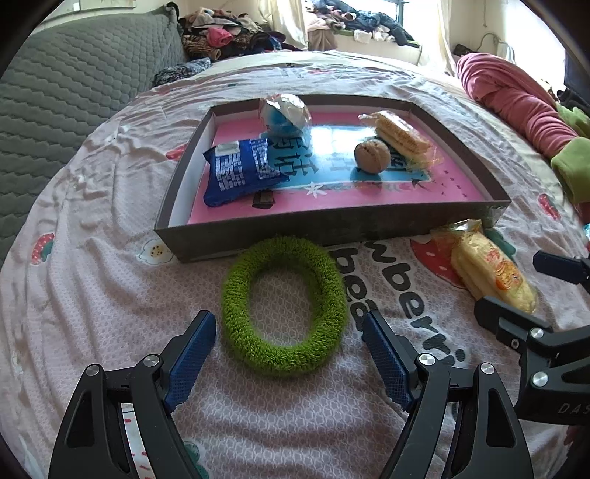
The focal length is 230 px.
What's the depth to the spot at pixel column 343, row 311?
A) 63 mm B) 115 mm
B

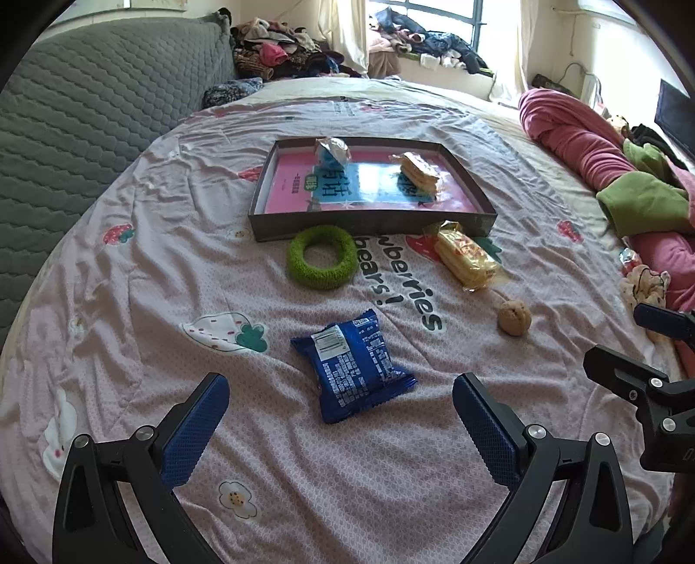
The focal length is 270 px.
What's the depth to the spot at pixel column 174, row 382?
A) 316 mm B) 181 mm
B

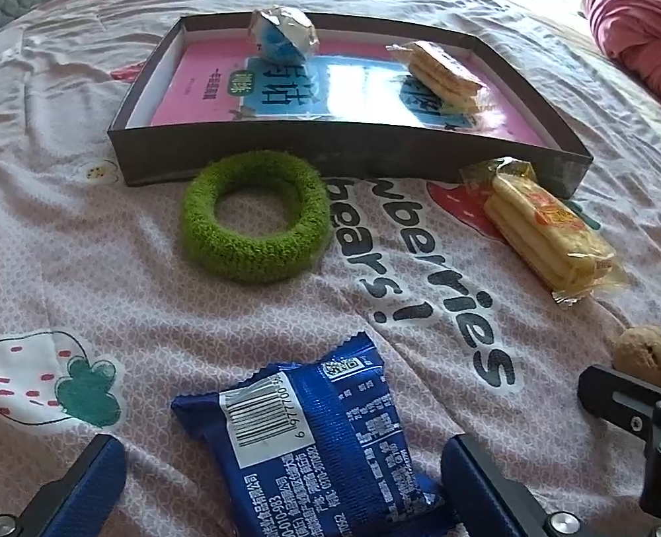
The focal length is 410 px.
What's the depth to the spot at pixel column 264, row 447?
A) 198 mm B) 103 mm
B

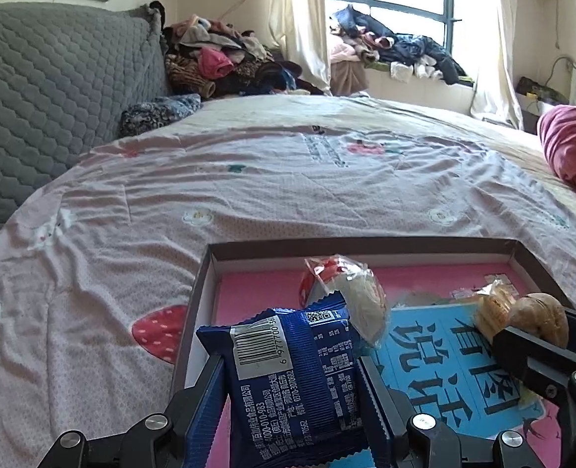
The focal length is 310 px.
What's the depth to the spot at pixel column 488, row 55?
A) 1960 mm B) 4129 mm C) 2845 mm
A

